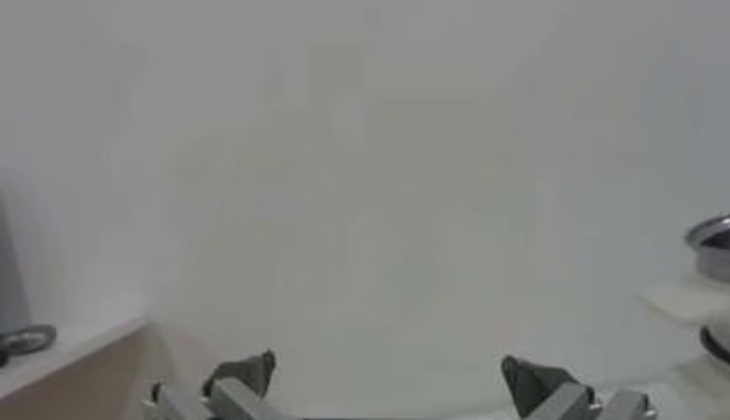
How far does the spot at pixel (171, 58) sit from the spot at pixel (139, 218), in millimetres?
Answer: 212mm.
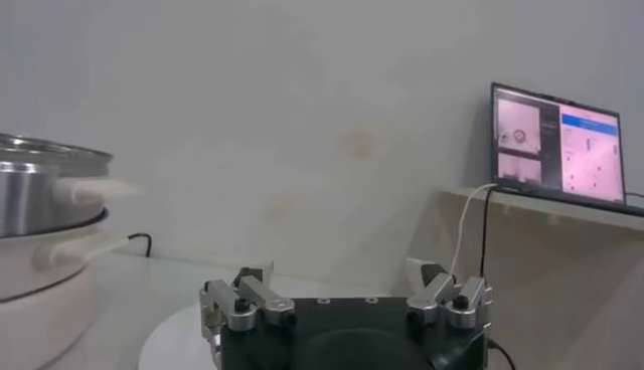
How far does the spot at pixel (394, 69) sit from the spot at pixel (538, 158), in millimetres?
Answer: 397mm.
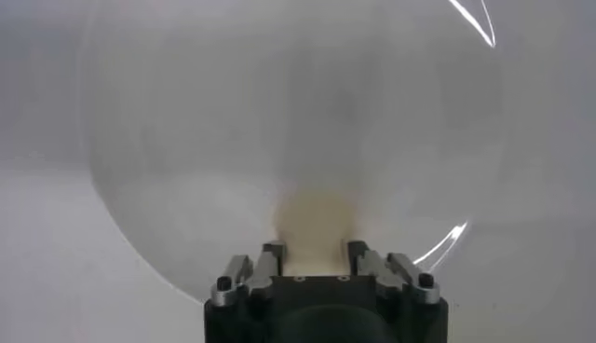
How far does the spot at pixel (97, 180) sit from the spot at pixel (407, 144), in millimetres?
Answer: 231mm.
